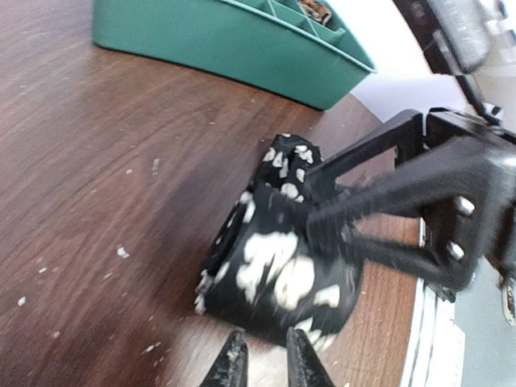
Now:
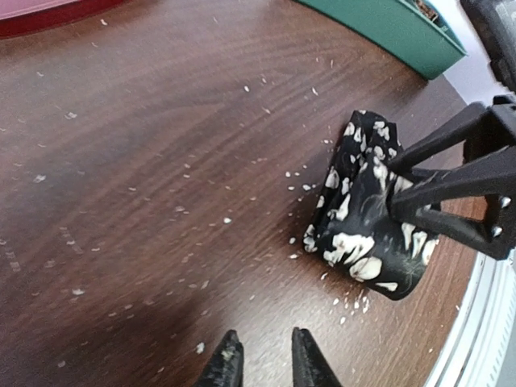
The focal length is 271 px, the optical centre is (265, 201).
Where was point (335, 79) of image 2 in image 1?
[161, 201]
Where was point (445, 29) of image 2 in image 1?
[342, 32]
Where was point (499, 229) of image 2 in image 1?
moved
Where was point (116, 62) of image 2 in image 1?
out of view
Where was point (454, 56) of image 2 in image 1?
[356, 75]
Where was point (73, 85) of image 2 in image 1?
out of view
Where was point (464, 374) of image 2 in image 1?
out of view
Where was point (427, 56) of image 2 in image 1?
[318, 82]
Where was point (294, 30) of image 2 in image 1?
[99, 119]
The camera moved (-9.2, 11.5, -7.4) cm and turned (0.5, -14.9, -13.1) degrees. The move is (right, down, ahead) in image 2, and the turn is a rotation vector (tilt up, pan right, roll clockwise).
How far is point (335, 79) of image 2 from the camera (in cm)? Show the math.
Match in image 1: (161, 201)
Lens distortion: too large to triangulate
Depth ≈ 25.0 cm
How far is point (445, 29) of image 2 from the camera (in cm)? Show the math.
Match in image 1: (342, 32)
Lens distortion: too large to triangulate
Depth ≈ 34.5 cm
